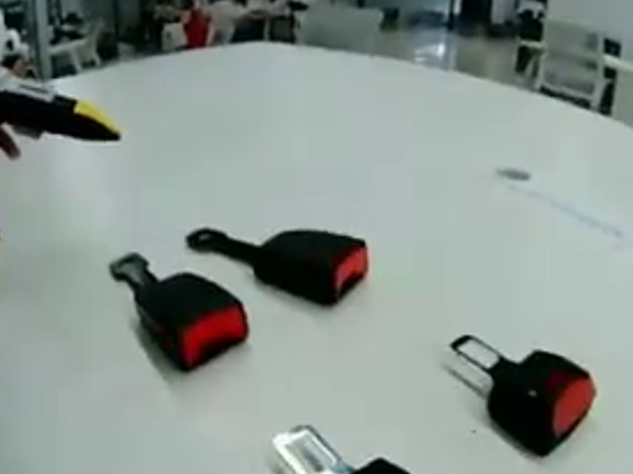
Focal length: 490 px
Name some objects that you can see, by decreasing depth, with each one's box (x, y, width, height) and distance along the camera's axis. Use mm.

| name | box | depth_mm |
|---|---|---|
| white chair | [49, 28, 53, 46] | 4026 |
| white chair | [536, 21, 69, 88] | 2892 |
| black red seatbelt buckle | [187, 229, 183, 76] | 329 |
| black red seatbelt buckle | [111, 254, 139, 116] | 273 |
| black red seatbelt buckle | [450, 335, 146, 121] | 232 |

